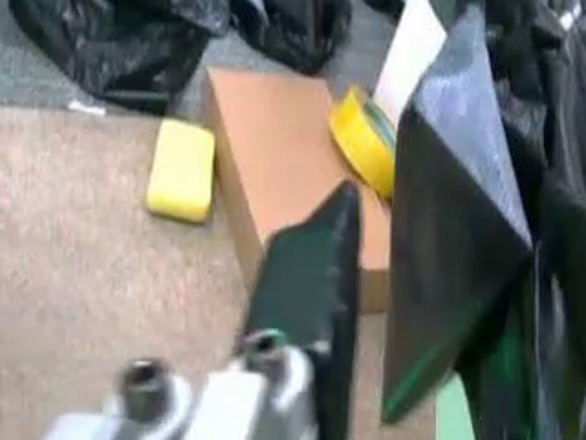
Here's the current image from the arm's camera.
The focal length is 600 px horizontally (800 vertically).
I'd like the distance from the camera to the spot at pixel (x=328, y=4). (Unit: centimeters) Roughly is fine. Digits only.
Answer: 104
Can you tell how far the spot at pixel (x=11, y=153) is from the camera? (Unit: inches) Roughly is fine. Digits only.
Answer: 27
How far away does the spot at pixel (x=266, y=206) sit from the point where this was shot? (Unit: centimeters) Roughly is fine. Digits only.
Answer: 68
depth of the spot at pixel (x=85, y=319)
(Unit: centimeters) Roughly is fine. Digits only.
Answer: 59
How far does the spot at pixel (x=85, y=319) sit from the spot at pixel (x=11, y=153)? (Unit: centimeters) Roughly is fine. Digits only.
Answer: 19
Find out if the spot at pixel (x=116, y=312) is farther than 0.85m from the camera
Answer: nope
